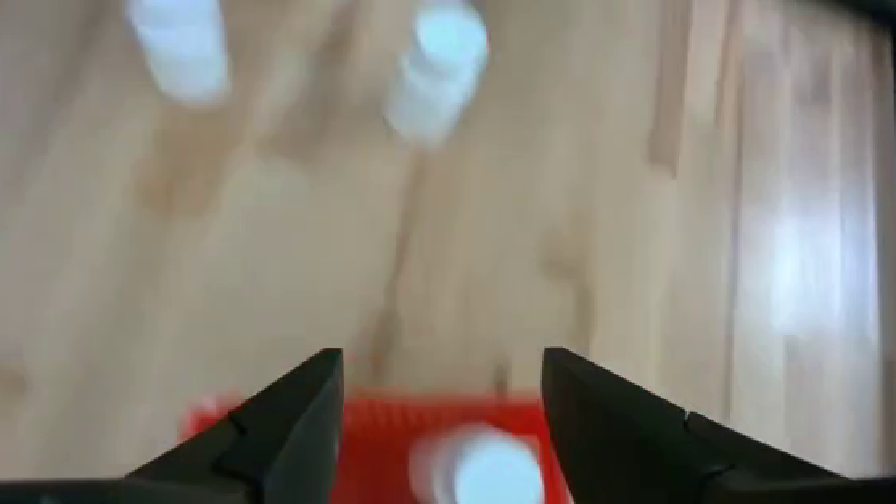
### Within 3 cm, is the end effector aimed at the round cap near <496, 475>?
no

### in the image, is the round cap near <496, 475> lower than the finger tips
yes

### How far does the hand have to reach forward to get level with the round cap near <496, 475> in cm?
5.7

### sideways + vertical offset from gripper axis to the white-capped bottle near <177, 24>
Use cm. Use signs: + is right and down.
(-11.3, -8.5)

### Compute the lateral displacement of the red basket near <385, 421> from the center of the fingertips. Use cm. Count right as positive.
-2.0

